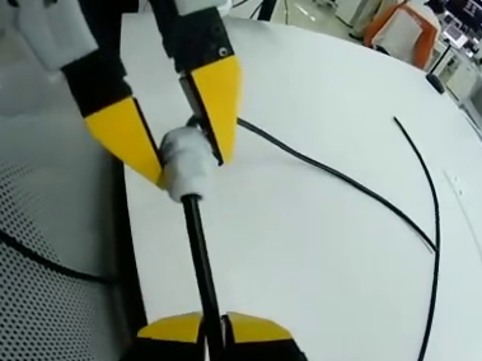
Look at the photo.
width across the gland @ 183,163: 2.3 centimeters.
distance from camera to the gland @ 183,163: 10.7 centimeters.
